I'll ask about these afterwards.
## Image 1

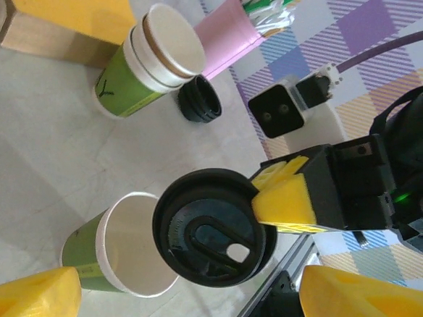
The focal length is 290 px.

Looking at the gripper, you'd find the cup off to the left in this shot.
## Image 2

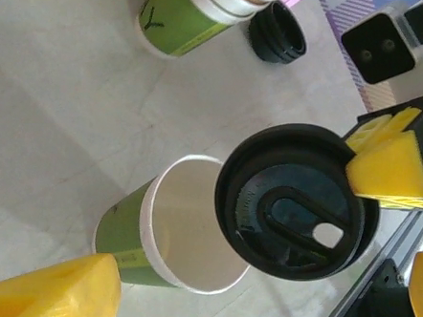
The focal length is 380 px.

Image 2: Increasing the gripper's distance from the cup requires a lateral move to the right.
